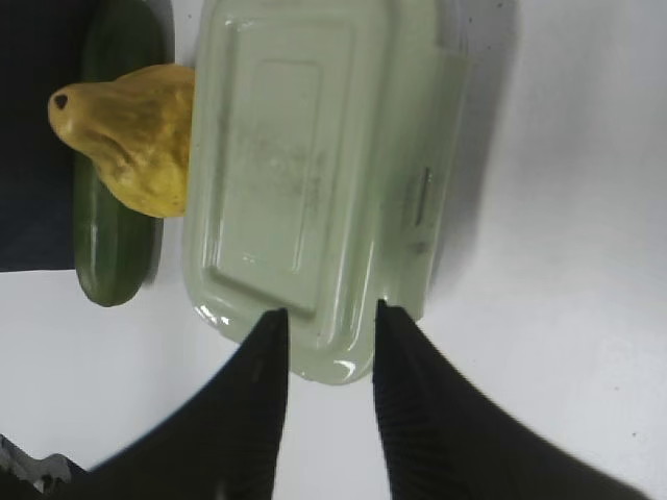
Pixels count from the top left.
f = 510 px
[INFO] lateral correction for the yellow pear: left
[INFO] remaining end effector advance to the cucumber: 16.6cm
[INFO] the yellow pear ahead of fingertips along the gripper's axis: 12.8cm
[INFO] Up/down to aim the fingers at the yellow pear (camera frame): up
